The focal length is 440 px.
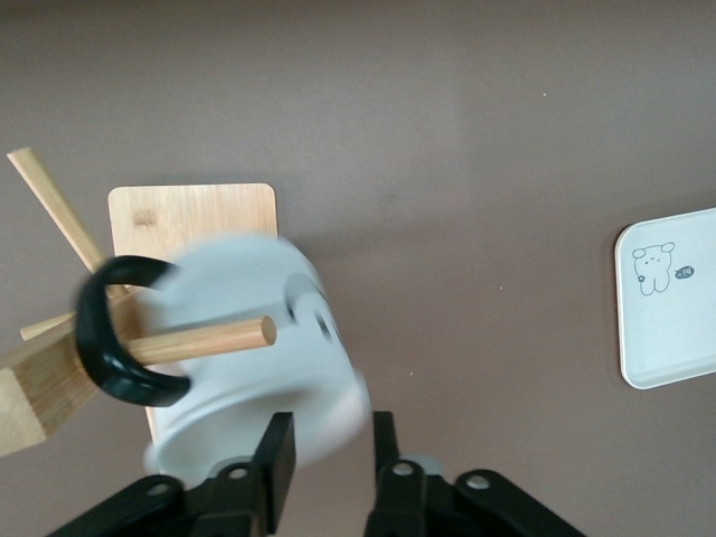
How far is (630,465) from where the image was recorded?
58.6 cm

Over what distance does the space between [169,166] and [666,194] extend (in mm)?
576

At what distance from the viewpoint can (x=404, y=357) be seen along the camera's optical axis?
1.662 feet

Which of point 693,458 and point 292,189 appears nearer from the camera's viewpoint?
point 292,189

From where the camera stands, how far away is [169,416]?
174 millimetres

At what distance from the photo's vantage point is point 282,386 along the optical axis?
181 mm

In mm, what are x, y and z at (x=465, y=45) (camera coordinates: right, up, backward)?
(112, 245, -462)

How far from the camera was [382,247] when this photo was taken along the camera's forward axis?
0.482 m

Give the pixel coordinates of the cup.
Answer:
(262,347)

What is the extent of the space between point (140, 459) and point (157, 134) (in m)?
0.349

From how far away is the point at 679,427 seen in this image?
58.8 cm

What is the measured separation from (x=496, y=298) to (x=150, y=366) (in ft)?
1.399

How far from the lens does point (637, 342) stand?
55.2 cm

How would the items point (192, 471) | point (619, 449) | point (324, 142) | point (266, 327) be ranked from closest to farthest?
point (266, 327), point (192, 471), point (324, 142), point (619, 449)

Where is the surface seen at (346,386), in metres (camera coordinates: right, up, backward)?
(-0.007, -0.050, -0.193)

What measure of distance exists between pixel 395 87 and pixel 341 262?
7.63 inches

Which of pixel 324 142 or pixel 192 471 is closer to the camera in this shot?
pixel 192 471

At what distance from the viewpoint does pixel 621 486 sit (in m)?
0.589
